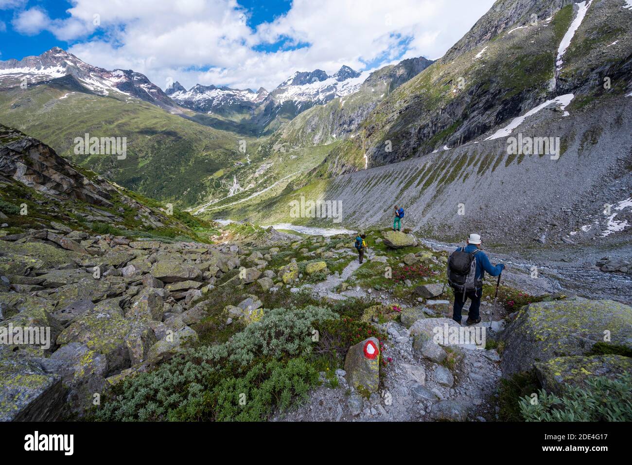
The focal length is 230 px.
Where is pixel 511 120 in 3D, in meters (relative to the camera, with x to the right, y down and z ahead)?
(54.93, -31.40, 65.81)

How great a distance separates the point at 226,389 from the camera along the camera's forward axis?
565 centimetres

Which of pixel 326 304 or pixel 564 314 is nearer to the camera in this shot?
pixel 564 314

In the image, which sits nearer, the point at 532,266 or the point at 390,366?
the point at 390,366

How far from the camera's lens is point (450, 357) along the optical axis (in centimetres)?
646

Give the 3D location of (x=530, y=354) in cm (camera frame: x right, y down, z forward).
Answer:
(509, 290, 554)

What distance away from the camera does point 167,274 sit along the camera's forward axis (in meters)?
14.7

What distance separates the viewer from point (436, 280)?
43.5ft

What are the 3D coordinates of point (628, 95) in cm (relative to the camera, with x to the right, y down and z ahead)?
(6260, -2753, 4688)

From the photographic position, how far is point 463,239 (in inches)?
1522

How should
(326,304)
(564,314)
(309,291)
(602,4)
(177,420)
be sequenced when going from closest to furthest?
(177,420) < (564,314) < (326,304) < (309,291) < (602,4)

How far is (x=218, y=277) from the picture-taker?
17.4 metres

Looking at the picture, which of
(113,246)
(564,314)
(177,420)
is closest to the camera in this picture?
(177,420)

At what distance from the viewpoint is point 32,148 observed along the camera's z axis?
102 ft

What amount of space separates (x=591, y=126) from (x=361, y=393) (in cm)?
6957

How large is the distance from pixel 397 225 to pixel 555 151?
4520cm

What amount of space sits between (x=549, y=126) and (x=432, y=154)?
26.7m

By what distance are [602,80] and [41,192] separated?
107130 millimetres

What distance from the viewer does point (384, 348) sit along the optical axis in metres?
7.05

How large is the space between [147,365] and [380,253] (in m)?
16.6

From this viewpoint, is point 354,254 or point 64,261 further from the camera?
point 354,254

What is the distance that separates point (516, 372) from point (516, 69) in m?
110
